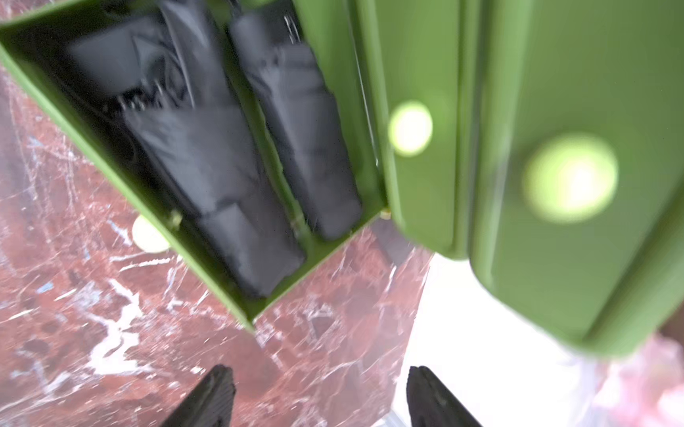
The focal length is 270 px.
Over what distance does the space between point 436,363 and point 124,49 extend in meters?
0.66

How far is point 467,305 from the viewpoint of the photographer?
0.50 meters

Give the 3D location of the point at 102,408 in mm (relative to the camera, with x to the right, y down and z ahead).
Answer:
(-204, 154, 203)

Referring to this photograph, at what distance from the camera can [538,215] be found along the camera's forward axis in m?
0.12

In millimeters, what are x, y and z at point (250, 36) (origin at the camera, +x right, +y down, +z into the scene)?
(-51, -91, 146)

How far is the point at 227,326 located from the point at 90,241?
139 millimetres

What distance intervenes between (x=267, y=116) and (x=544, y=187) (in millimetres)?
148

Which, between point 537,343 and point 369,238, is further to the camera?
point 537,343

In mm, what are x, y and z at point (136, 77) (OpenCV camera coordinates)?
(-96, -59, 118)

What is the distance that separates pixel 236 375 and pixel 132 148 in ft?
0.86

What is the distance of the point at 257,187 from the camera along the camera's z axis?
167 mm

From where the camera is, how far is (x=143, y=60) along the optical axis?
0.377 ft

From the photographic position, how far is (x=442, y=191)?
166 mm

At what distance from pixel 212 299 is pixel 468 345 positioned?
1.574 ft

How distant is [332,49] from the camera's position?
0.711 feet

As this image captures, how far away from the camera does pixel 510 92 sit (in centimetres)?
10.2

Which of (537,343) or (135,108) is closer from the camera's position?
(135,108)

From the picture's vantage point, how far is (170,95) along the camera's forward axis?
120mm

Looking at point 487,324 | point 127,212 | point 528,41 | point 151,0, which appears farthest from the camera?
point 487,324

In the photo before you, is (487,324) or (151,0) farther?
(487,324)

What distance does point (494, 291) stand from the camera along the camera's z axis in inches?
6.47

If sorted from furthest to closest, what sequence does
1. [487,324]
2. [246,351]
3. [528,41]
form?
[487,324] → [246,351] → [528,41]

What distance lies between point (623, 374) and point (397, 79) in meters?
0.23
